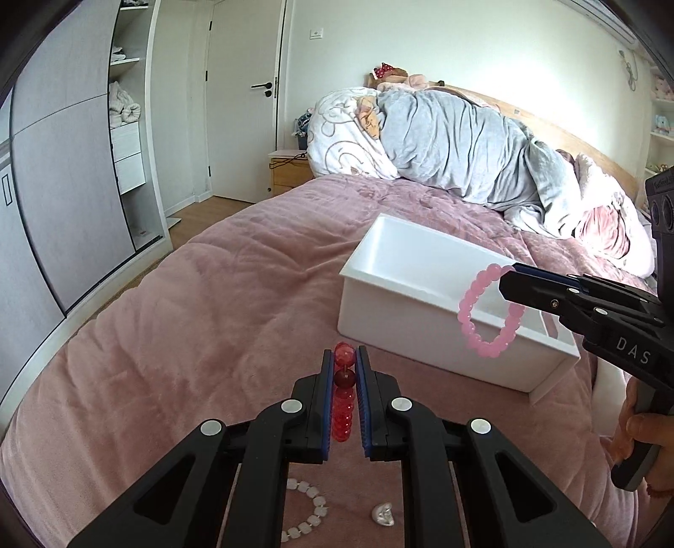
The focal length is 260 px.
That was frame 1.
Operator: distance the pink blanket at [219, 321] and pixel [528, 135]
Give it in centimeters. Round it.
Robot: The distance is about 120 centimetres.
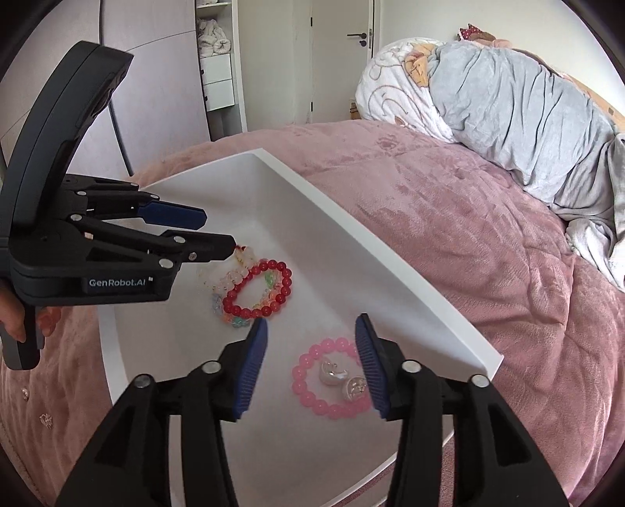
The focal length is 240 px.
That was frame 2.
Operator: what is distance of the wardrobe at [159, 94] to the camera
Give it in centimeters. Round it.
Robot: Looks like 96 centimetres.
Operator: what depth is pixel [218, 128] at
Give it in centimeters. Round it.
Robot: The depth is 165 centimetres.
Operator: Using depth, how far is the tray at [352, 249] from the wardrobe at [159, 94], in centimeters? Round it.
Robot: About 157 centimetres, straight-line.
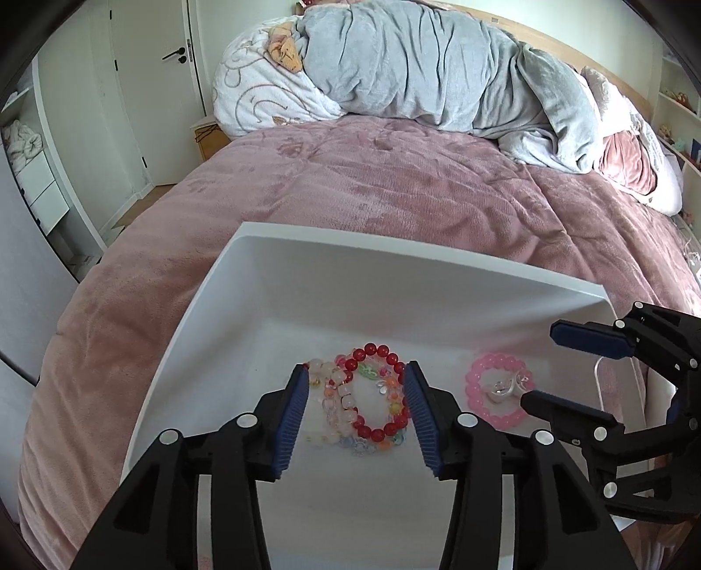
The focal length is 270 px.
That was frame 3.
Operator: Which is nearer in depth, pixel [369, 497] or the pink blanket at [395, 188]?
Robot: It's pixel [369, 497].
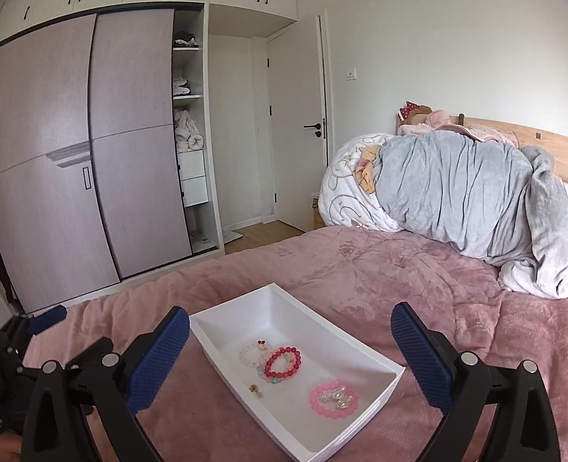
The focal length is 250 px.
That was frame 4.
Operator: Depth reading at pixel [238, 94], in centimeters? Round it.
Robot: It's about 222 centimetres away.
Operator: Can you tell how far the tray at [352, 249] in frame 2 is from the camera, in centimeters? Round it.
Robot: The tray at [352, 249] in frame 2 sits about 16 centimetres away.
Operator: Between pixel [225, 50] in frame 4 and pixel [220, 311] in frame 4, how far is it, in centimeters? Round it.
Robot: Looks like 254 centimetres.
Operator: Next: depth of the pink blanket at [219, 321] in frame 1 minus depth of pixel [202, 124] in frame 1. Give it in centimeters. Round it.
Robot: About -141 centimetres.
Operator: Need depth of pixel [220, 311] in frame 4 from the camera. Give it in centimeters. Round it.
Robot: It's roughly 41 centimetres from the lens.
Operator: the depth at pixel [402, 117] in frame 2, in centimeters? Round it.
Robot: Somewhere near 60 centimetres.
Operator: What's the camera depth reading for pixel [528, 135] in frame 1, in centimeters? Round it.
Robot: 70 centimetres or so.
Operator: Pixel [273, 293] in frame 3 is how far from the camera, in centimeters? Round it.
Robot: 20 centimetres, roughly.
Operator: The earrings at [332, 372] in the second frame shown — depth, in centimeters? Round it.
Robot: I'd estimate 18 centimetres.
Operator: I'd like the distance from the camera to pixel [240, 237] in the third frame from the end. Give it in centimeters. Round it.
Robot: The camera is 29 centimetres from pixel [240, 237] in the third frame from the end.
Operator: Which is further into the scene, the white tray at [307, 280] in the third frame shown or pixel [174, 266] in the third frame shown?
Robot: Pixel [174, 266] in the third frame shown.
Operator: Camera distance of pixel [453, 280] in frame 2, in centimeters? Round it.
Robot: It's about 26 centimetres away.
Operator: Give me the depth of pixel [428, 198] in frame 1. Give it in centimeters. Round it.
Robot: 80 centimetres, roughly.
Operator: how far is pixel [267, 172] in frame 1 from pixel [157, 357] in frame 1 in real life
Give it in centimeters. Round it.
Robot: I'd say 190 centimetres.
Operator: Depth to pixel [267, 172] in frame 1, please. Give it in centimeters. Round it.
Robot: About 181 centimetres.
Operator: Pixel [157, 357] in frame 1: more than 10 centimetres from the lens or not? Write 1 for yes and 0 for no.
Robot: 1
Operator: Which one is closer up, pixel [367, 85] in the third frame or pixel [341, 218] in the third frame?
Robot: That's pixel [341, 218] in the third frame.
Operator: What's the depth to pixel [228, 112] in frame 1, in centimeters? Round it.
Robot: Roughly 158 centimetres.
